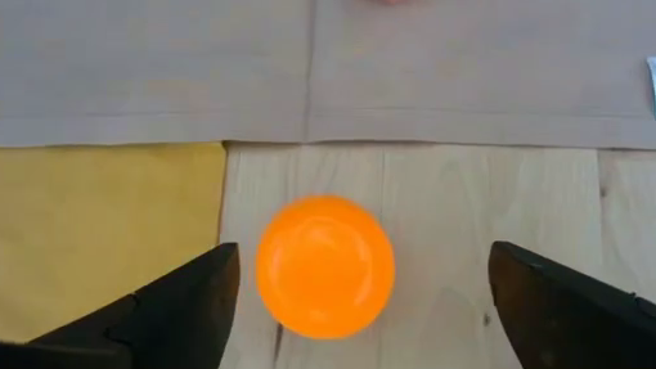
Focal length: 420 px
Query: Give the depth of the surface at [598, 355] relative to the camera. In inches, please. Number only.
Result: 2.5
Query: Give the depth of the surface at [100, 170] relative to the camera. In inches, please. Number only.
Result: 7.0
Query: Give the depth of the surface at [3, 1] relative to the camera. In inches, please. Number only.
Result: 8.1
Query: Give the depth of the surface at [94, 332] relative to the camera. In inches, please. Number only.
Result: 2.3
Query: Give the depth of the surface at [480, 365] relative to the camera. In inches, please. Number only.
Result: 6.2
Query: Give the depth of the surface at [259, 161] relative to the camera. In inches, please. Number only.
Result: 7.0
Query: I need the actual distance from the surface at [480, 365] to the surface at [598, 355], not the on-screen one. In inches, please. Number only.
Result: 4.1
